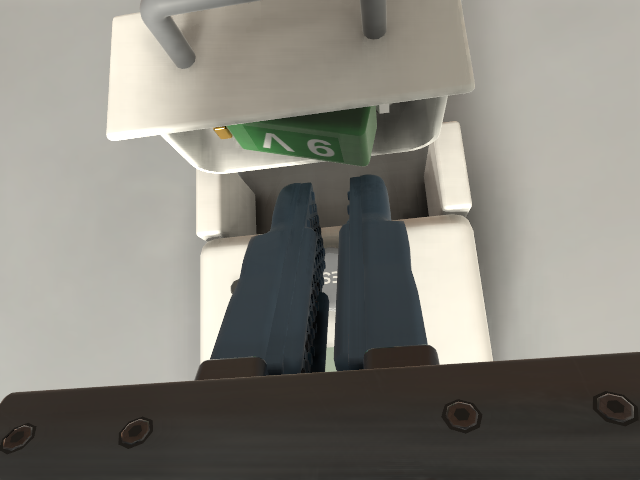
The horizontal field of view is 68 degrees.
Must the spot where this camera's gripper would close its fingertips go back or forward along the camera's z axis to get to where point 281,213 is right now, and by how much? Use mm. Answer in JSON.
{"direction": "back", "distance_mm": 22}

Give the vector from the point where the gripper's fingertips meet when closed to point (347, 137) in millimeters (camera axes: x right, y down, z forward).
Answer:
(3, -23, -15)

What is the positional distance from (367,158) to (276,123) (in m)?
0.03

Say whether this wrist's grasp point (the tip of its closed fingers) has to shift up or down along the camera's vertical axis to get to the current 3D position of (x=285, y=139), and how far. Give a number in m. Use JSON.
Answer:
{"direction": "up", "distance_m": 0.024}

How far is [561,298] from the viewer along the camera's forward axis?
0.775 feet

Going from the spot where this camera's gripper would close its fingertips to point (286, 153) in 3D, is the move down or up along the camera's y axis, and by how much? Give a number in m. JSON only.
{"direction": "up", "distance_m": 0.022}

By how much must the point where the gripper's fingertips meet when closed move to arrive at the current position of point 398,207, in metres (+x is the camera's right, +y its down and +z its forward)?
(0.038, -0.011, 0.107)

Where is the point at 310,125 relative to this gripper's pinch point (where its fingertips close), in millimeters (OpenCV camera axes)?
(-8, -26, -16)

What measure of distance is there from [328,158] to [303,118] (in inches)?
0.85

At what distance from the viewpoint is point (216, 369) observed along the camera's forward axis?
0.08 meters

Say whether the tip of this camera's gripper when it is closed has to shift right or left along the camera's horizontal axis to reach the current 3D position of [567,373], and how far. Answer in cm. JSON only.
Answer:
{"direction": "right", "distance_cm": 2.7}

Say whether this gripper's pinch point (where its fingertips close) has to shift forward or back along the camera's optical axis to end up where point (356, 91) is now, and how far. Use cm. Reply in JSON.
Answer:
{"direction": "back", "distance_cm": 3.9}

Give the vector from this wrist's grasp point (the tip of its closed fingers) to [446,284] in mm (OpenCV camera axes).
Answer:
(45, 25, 34)

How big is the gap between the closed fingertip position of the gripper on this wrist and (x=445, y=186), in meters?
0.07

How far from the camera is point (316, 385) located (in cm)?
6.6

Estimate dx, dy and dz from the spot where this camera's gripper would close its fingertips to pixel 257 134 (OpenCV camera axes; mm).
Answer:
(-25, -26, -4)

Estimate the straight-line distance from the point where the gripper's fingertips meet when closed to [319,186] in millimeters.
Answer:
119

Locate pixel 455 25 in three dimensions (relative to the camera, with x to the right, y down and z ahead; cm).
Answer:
(3.3, -5.2, 11.5)

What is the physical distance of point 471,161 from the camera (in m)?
0.26

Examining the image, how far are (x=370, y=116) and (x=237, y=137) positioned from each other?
45 millimetres
